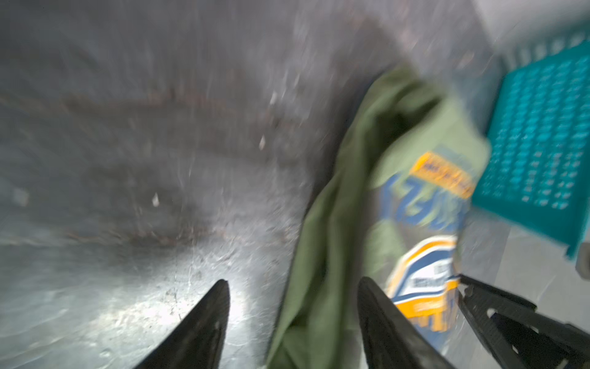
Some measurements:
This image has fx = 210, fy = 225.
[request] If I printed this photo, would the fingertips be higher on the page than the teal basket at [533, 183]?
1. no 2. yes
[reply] 1.
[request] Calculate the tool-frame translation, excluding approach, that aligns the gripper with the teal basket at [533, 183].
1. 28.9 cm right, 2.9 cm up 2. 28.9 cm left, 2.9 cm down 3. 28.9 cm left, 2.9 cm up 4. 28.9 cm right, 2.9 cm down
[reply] 4.
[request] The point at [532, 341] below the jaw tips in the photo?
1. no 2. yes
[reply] 2.
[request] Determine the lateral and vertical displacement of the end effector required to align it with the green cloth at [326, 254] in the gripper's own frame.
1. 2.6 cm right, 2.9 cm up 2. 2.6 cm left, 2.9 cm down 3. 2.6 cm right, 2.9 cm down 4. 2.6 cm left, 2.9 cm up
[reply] 3.
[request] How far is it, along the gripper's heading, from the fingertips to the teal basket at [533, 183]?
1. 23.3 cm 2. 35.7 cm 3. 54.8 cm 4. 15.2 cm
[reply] 4.
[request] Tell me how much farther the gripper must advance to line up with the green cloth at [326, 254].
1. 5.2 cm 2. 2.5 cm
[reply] 1.
